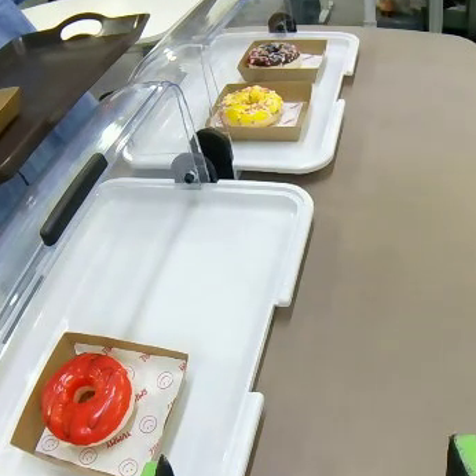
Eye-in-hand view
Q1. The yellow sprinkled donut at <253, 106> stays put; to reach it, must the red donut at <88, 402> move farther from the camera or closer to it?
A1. farther

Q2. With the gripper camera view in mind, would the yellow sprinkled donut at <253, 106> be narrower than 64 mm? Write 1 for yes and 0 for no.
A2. 0

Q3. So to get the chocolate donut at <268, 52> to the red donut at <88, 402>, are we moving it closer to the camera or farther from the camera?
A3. closer

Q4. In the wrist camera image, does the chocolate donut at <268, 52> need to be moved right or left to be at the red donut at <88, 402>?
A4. left

